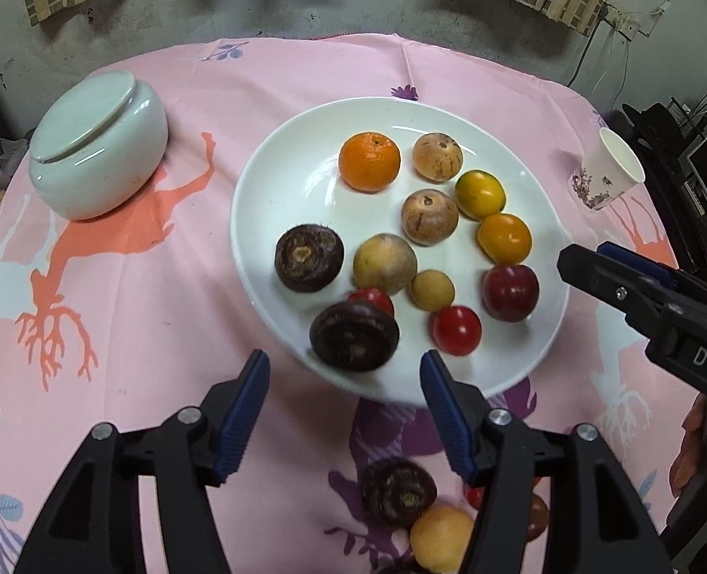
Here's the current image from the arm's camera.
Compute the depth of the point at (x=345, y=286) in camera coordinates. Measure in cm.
The camera is 20.6 cm from the point at (x=345, y=286).
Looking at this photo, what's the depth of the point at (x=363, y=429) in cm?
It's 17.8 cm away.
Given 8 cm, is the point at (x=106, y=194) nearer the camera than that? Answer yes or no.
No
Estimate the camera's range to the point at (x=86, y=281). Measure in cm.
I'd say 17.7 cm.
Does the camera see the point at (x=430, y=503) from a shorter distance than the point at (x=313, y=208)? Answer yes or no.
Yes
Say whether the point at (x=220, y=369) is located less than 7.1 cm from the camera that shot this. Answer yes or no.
No
